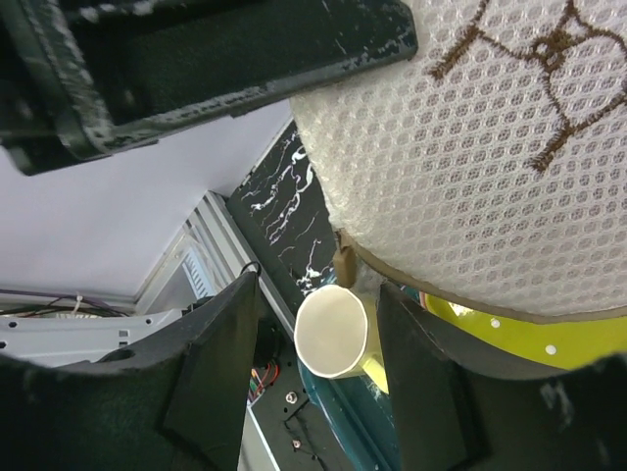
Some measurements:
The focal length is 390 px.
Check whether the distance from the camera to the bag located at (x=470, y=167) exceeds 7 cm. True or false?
true
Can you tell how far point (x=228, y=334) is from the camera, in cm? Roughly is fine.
10
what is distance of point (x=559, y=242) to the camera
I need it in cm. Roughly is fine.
11
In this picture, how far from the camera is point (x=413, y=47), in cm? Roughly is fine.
10
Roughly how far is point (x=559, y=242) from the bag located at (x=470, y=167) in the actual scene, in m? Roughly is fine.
0.03
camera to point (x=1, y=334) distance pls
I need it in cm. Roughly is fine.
31
